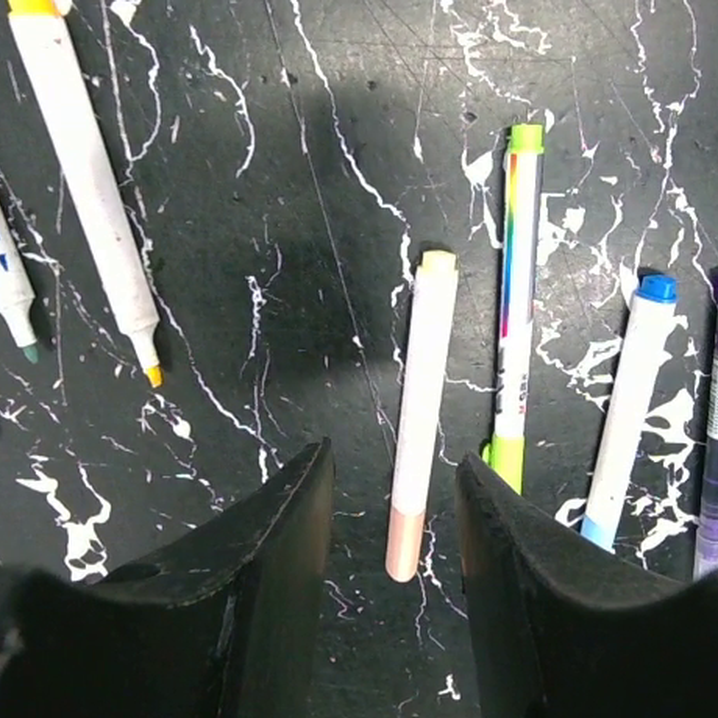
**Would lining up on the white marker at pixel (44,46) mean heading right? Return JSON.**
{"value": false}

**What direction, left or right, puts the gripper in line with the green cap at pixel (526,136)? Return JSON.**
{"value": "right"}

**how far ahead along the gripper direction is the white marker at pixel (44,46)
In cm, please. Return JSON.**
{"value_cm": 8.6}

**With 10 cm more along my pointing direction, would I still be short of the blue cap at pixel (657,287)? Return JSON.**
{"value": false}

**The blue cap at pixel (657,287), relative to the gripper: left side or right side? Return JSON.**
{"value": "right"}

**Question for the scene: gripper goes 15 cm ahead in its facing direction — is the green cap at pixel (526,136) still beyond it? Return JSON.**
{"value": false}

